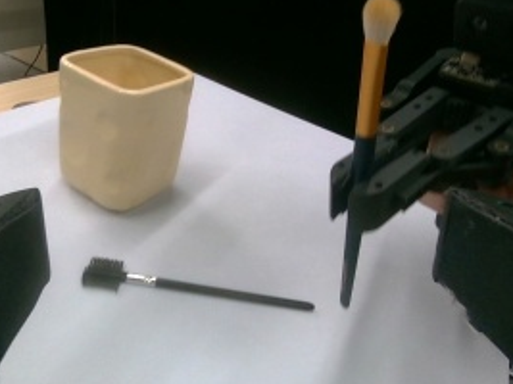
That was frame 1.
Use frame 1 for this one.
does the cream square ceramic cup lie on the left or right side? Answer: Left
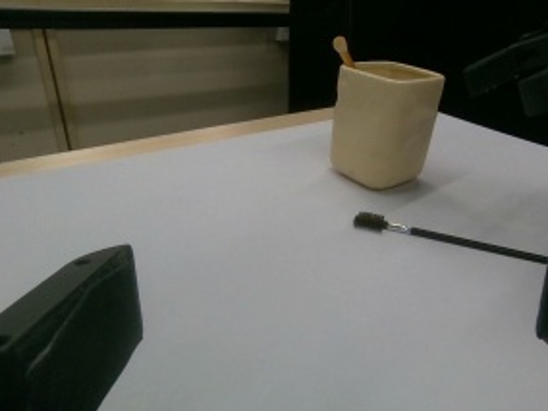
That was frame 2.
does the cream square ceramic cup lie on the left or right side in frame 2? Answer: Right
